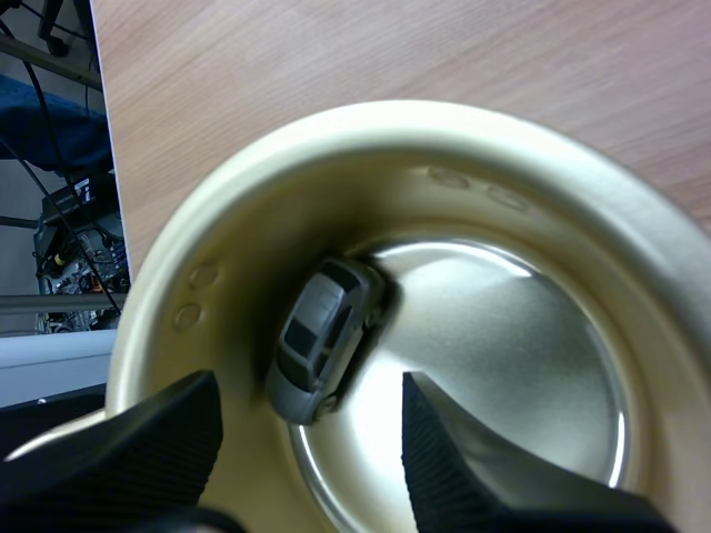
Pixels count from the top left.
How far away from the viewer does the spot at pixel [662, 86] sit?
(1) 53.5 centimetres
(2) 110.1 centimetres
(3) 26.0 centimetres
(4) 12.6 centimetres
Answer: 4
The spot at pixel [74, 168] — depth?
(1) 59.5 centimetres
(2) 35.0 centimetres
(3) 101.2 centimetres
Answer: 3
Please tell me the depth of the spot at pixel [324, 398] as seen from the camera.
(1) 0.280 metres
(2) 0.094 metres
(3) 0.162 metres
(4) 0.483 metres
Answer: 3
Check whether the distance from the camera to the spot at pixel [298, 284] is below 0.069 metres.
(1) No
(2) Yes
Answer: 1
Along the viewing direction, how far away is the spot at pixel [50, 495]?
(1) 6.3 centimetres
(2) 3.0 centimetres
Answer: 1
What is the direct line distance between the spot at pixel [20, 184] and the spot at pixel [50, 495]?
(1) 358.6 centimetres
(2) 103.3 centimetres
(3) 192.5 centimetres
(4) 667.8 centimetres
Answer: 3
